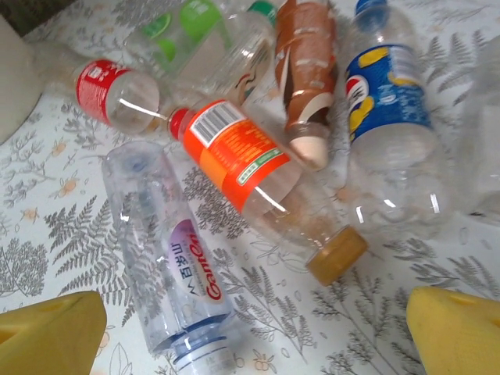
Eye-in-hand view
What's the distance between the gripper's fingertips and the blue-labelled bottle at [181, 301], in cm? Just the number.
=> 9.9
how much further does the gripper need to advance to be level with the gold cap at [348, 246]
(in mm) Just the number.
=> 78
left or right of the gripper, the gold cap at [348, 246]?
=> right
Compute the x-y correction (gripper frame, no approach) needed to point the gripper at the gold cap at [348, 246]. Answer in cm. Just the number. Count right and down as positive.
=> (5.6, 3.6)
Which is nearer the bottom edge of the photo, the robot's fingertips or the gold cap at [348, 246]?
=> the robot's fingertips
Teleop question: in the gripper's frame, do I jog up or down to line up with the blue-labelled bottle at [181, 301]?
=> down
